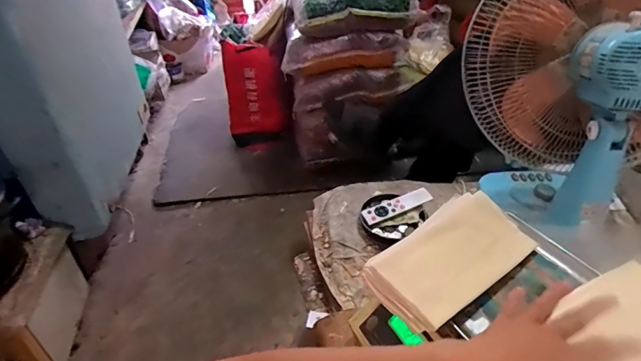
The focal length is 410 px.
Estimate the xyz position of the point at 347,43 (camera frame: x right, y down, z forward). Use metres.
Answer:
(0.098, -0.494, 1.465)

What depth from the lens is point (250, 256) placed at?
142.9cm

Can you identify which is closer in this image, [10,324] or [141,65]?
[10,324]

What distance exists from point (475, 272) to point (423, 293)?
86 millimetres

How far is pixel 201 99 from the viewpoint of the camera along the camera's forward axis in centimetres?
245.6

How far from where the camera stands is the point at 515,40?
71.4 centimetres

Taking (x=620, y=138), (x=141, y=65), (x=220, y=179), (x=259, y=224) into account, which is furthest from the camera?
(x=141, y=65)

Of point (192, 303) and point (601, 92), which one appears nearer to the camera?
point (601, 92)

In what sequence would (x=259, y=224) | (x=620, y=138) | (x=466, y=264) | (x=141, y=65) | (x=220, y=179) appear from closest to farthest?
1. (x=466, y=264)
2. (x=620, y=138)
3. (x=259, y=224)
4. (x=220, y=179)
5. (x=141, y=65)

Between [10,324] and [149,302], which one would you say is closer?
[10,324]

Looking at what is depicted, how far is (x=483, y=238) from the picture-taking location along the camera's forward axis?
0.588 m

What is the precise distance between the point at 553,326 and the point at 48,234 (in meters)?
1.148

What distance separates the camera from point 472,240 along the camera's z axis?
57.8 centimetres

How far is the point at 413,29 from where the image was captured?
1.997 metres

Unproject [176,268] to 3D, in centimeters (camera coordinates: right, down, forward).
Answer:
(-48.4, 29.4, 135.9)

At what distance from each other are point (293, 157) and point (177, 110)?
2.980 ft

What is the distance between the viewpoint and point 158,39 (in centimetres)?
257.0

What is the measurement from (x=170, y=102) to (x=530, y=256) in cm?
212.2

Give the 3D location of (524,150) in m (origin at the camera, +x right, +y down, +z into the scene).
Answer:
(0.390, -0.058, 0.777)

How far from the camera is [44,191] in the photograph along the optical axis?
1049 mm

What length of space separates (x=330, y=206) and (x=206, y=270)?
26.34 inches

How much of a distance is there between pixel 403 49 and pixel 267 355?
4.383 ft

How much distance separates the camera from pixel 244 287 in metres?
1.346
